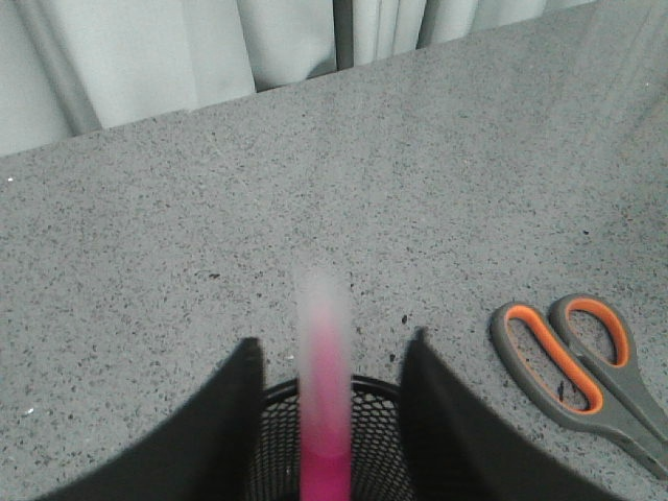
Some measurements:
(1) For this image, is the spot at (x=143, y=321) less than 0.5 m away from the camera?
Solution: yep
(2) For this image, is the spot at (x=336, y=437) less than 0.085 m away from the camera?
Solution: nope
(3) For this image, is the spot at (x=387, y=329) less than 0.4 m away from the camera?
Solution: yep
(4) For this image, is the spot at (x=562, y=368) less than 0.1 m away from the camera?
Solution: nope
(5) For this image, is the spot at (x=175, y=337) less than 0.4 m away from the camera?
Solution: yep
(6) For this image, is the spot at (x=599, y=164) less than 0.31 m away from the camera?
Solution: nope
